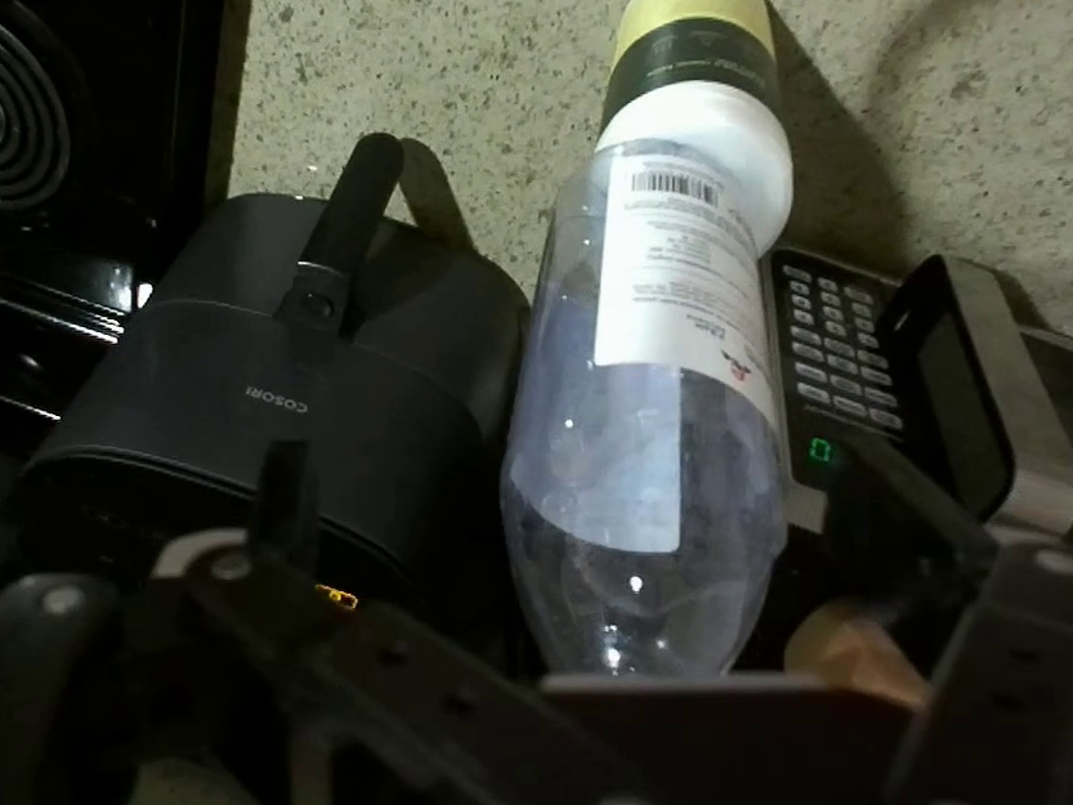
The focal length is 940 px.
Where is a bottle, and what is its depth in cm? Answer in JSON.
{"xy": [644, 482], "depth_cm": 24.7}
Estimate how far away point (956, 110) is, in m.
0.557
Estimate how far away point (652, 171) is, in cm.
34.7
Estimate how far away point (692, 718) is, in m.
0.091
